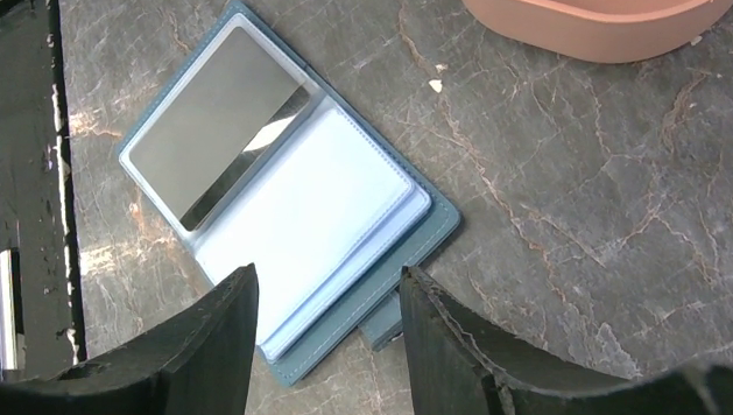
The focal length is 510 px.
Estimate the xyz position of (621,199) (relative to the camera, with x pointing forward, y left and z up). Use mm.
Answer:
(186, -91, 3)

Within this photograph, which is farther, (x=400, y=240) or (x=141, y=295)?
(x=141, y=295)

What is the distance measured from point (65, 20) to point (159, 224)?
5.91 inches

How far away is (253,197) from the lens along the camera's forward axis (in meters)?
0.222

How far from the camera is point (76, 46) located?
28.8 centimetres

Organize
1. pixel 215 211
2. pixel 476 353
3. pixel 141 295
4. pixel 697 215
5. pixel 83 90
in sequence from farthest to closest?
pixel 83 90 > pixel 141 295 > pixel 215 211 > pixel 697 215 > pixel 476 353

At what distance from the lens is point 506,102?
204 millimetres

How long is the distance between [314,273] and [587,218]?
0.107m

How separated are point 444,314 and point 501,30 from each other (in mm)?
129

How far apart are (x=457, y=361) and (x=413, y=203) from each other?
4.67 inches

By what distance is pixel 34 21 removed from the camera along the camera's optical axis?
0.989ft

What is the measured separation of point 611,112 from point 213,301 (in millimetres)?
158

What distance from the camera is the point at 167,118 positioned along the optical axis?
23.8 cm

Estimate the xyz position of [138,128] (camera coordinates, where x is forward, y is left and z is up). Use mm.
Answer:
(247, 115, 40)

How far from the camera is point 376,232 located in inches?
7.89

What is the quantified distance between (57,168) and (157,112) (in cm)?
9.1

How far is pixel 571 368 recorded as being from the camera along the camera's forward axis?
7.7 centimetres

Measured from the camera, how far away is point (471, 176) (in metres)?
0.204

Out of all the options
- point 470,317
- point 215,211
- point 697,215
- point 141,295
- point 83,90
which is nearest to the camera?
point 470,317

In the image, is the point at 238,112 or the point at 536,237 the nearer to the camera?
the point at 536,237

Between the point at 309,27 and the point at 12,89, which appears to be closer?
the point at 309,27

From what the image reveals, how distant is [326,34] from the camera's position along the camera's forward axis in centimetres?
23.4

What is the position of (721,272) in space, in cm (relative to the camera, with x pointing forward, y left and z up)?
(17.3, -11.8, -2.2)
